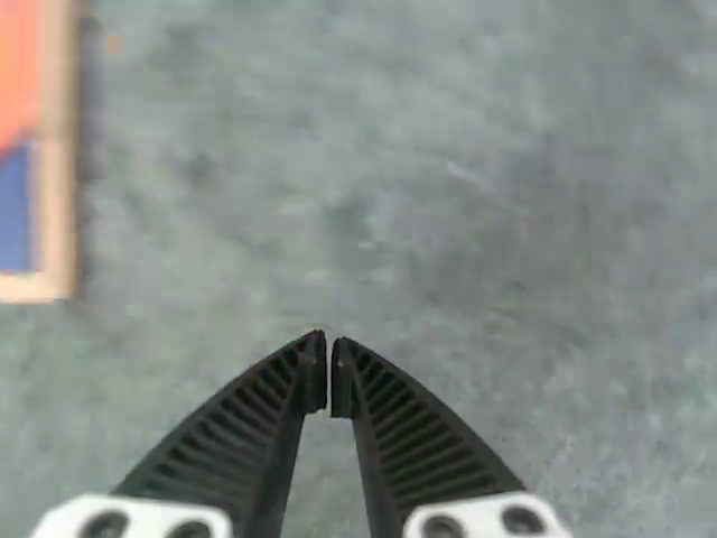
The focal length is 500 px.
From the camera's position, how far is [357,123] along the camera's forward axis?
194mm

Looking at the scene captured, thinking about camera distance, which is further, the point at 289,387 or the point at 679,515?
the point at 679,515

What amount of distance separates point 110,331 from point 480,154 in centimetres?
15.7

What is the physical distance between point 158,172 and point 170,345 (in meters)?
0.065

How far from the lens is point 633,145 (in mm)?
206

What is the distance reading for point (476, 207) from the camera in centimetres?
20.1

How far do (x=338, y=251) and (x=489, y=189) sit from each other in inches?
2.54

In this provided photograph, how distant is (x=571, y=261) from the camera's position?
207 mm

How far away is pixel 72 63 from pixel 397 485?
182 millimetres

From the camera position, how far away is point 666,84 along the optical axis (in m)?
0.206

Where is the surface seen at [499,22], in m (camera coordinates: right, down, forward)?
(0.050, -0.095, 0.196)

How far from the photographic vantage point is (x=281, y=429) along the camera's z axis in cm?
9.6

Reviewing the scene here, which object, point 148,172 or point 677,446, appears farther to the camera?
point 677,446

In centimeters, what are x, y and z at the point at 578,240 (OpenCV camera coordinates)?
(8.5, -1.2, 20.6)

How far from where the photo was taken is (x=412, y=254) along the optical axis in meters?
0.200

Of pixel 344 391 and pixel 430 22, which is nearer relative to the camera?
pixel 344 391

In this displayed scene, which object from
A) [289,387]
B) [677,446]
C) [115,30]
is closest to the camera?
[289,387]

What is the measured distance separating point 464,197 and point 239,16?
108mm

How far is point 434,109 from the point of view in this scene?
196 millimetres

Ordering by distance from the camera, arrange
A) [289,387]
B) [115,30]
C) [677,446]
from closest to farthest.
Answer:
[289,387]
[115,30]
[677,446]

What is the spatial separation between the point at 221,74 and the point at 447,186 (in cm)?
9.5

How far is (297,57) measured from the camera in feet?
0.622

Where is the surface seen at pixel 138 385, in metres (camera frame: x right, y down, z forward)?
(-0.088, 0.044, 0.193)
